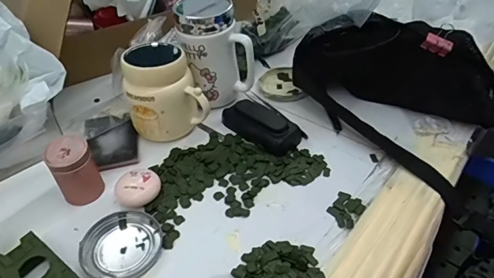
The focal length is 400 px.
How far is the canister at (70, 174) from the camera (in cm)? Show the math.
Edge pixels: (57, 137), (93, 201)
Real size: about 8.1 cm
Apparent size = sqrt((93 - 57)^2 + (201 - 137)^2) = 73 px
Distance = focal length * real size / apparent size = 400 * 8.1 / 73 = 44.4 cm
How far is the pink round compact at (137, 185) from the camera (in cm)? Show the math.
Edge pixels: (114, 188), (161, 188)
Real size: about 5.2 cm
Apparent size = 161 - 114 = 47 px
Distance = focal length * real size / apparent size = 400 * 5.2 / 47 = 44.3 cm
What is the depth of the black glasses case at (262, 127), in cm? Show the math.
Edge pixels: (224, 109), (296, 147)
Real size: about 10.5 cm
Apparent size = sqrt((296 - 224)^2 + (147 - 109)^2) = 81 px
Distance = focal length * real size / apparent size = 400 * 10.5 / 81 = 51.9 cm
